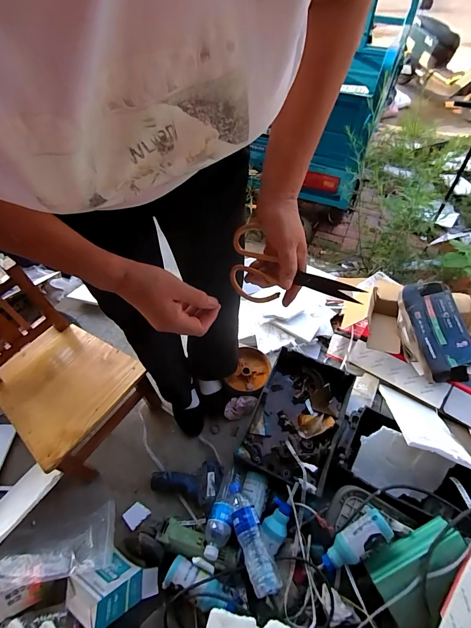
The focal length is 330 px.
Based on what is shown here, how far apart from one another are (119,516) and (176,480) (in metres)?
0.172

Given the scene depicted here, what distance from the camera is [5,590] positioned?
29.08 inches

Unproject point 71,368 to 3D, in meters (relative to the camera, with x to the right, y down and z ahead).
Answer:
(-0.460, 0.153, 0.933)

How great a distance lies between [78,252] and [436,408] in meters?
1.113

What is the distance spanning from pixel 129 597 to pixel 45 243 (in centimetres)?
81.7

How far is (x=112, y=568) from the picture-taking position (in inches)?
30.09

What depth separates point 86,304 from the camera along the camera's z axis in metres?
1.307

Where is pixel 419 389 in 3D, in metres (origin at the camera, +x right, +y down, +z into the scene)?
(0.602, 0.248, 1.089)

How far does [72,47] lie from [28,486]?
3.471 ft

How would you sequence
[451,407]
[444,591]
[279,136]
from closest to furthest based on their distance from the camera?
[279,136]
[444,591]
[451,407]

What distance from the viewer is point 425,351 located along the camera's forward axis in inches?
39.63

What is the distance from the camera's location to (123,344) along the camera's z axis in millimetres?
1258

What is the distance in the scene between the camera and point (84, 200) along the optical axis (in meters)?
0.272

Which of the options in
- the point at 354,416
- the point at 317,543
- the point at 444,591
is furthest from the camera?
the point at 354,416

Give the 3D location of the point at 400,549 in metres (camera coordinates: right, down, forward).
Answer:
(0.378, 0.539, 0.759)

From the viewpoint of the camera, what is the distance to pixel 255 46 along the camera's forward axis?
0.212 meters

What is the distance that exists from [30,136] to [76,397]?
0.786m

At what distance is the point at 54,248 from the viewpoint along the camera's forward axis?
1.273 feet

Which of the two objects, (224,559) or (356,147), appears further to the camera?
(356,147)

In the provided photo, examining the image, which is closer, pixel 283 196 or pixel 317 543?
pixel 283 196

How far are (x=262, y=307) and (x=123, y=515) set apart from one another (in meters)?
0.777

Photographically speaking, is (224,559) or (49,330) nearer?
(224,559)

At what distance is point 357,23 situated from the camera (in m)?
0.346
